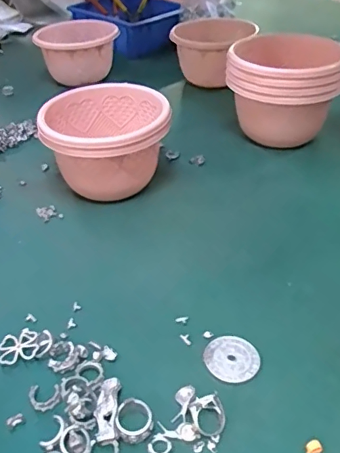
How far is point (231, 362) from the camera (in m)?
0.391
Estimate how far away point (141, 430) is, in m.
0.341
